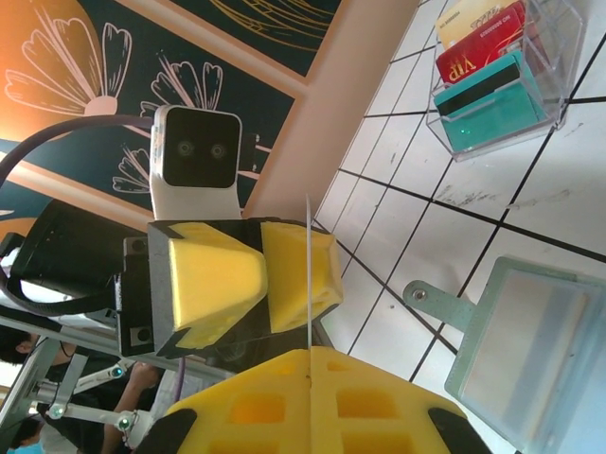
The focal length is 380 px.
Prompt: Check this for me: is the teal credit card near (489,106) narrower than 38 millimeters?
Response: No

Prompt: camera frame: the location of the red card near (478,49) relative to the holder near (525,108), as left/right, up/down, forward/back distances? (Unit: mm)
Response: Left by 20 millimeters, then up by 59 millimeters, then forward by 31 millimeters

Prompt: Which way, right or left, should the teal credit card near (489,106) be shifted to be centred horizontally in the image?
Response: Left

